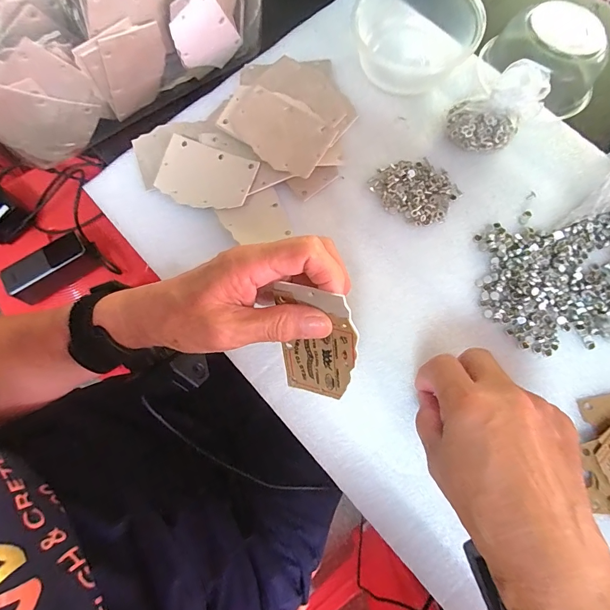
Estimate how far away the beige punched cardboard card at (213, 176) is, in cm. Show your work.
Opposite edges: (160, 164), (248, 194)
Real size ≈ 8.2 cm
Size in pixels = √((248 - 160)² + (194 - 164)²) = 93 px
Focal length ≈ 360 px
Depth = focal length · real size / size in pixels = 360 · 8.2 / 93 = 31.7 cm
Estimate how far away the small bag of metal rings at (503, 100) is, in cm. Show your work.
Opposite edges: (451, 141), (550, 71)
Real size ≈ 10.5 cm
Size in pixels = √((550 - 451)² + (141 - 71)²) = 121 px
Depth = focal length · real size / size in pixels = 360 · 10.5 / 121 = 31.2 cm
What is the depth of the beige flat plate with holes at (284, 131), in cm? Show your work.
Opposite edges: (233, 96), (320, 160)
Real size ≈ 9.3 cm
Size in pixels = √((320 - 233)² + (160 - 96)²) = 108 px
Depth = focal length · real size / size in pixels = 360 · 9.3 / 108 = 31.0 cm
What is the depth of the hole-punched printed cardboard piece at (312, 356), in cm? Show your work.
Opposite edges: (291, 282), (337, 399)
Real size ≈ 8.2 cm
Size in pixels = √((337 - 291)² + (399 - 282)²) = 126 px
Depth = focal length · real size / size in pixels = 360 · 8.2 / 126 = 23.4 cm
